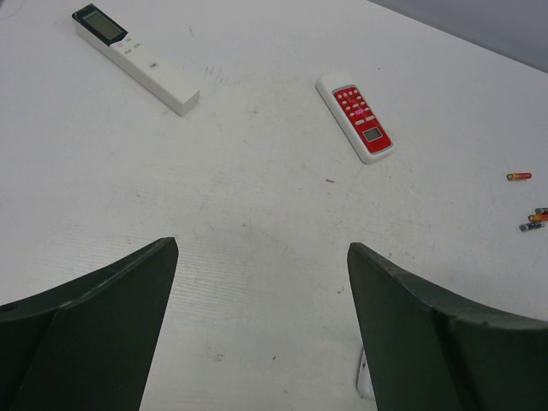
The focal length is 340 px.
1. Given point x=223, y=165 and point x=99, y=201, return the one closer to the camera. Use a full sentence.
Between point x=223, y=165 and point x=99, y=201, the one more in the foreground is point x=99, y=201.
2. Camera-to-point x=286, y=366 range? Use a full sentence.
The distance between the lens and point x=286, y=366 is 32.0 cm.
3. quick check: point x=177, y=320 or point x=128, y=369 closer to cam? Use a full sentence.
Between point x=177, y=320 and point x=128, y=369, the lens is nearest to point x=128, y=369.
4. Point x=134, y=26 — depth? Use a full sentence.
Seen from the camera, point x=134, y=26 lies at a depth of 39.6 cm.
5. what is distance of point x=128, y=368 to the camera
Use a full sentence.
The z-distance from the camera to point x=128, y=368 is 10.3 cm.
